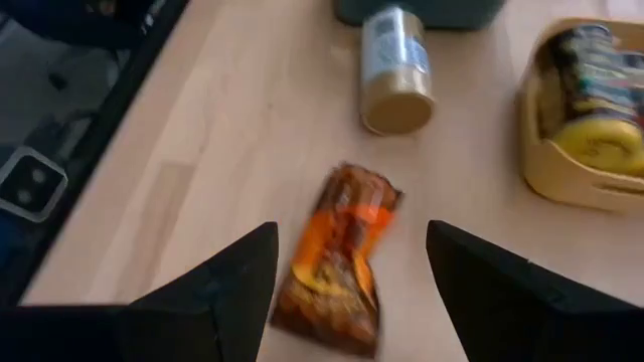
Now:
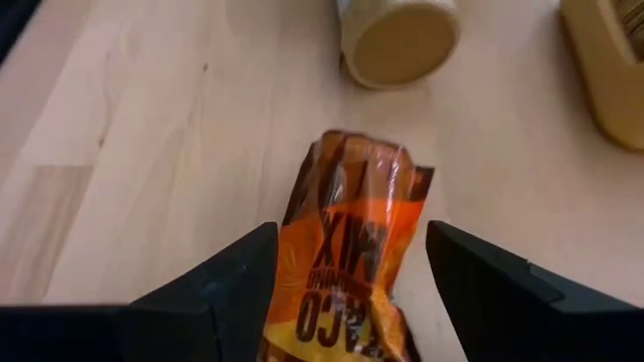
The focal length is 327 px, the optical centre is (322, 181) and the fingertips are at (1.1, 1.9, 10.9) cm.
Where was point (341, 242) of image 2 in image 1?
[342, 228]
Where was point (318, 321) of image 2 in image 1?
[325, 270]
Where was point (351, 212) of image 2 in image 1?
[350, 212]
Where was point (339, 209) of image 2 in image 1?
[344, 209]
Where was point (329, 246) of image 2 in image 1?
[335, 229]
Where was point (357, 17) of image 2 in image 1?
[372, 94]
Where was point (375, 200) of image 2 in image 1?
[365, 207]
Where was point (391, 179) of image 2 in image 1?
[375, 196]
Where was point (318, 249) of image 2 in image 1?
[329, 230]
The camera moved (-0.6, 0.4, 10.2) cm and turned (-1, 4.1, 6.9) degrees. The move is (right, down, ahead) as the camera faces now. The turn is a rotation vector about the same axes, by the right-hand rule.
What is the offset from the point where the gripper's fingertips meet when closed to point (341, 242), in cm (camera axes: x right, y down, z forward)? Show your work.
In image 1: (342, 228)
Lens distortion: small
Without the rotation = (342, 228) rotated by (1, -4.1, -6.9) degrees = (324, 221)
Shift in y = 221 − 242 = -21 px
Pixels from centre = 221 − 181 = 40 px
Depth = (focal length × move down − pixels from centre × move ahead) ÷ shift = (327 × 0.4 − 40 × 10.2) ÷ (-21) = (130.8 − 408) ÷ (-21) = -277.2 ÷ (-21) = 13.2 cm
Right of the camera = (x − centre x) × depth ÷ focal length = (341 − 322) × 13.2 ÷ 327 = 0.8 cm
Down from the camera = (y − centre y) × depth ÷ focal length = (242 − 181) × 13.2 ÷ 327 = 2.5 cm
From the fingertips = (right, down, depth) − fingertips = (0.8, 2.5, 13.2) − (1.1, 1.9, 10.9) = (-0.3, 0.6, 2.3) cm
Between the fingers? no
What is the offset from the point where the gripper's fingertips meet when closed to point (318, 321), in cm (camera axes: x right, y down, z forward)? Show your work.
In image 1: (325, 270)
Lens distortion: small
Without the rotation = (325, 270) rotated by (1, -4.1, -6.9) degrees = (312, 264)
Shift in y = 264 − 321 = -57 px
Pixels from centre = 264 − 181 = 83 px
Depth = (focal length × move down − pixels from centre × move ahead) ÷ shift = (327 × 0.4 − 83 × 10.2) ÷ (-57) = (130.8 − 846.6) ÷ (-57) = -715.8 ÷ (-57) = 12.6 cm
Right of the camera = (x − centre x) × depth ÷ focal length = (318 − 322) × 12.6 ÷ 327 = -0.2 cm
Down from the camera = (y − centre y) × depth ÷ focal length = (321 − 181) × 12.6 ÷ 327 = 5.4 cm
From the fingertips = (right, down, depth) − fingertips = (-0.2, 5.4, 12.6) − (1.1, 1.9, 10.9) = (-1.3, 3.5, 1.7) cm
Between the fingers? no
